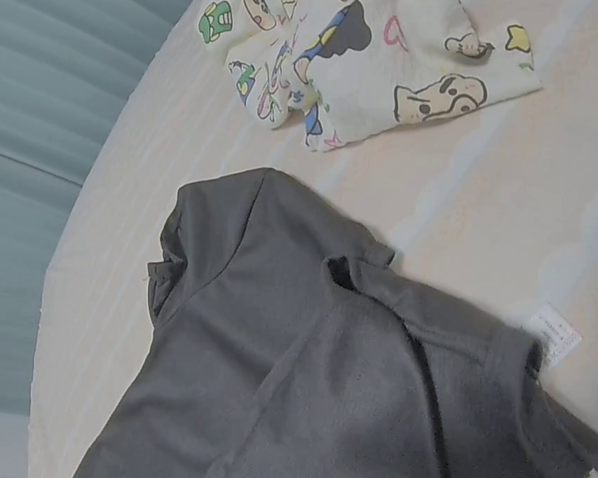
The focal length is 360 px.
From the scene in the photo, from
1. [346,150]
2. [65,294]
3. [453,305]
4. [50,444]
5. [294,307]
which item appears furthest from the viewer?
[65,294]

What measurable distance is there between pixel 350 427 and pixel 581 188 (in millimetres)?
141

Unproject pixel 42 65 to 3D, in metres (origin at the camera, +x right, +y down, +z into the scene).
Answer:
(-1.002, -0.755, 1.263)

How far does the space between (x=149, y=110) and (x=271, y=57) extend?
0.551 m

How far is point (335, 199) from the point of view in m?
0.233

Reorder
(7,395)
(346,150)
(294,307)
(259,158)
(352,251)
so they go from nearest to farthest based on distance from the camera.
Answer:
(352,251), (294,307), (346,150), (259,158), (7,395)

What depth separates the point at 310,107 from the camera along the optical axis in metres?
0.254

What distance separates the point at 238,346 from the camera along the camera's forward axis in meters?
0.228

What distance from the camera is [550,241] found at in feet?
0.435

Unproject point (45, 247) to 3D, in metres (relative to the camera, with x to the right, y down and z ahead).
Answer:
(-1.240, -0.016, 1.585)

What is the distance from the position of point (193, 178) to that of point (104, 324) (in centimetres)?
24.8

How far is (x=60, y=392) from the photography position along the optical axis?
0.561 metres

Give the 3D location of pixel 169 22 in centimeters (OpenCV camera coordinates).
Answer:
(-52.2, -93.0, 142.8)

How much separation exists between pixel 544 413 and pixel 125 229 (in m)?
0.580

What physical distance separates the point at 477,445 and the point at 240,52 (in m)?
0.396

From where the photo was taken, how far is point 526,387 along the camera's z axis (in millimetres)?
95

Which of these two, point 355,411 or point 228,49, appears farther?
point 228,49

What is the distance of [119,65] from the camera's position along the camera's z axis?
141.3cm

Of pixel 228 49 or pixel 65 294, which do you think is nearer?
pixel 228 49

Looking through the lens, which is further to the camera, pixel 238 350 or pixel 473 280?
pixel 238 350

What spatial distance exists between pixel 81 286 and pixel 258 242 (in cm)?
58.5

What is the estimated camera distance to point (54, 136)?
1.405 metres

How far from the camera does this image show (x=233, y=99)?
1.381ft
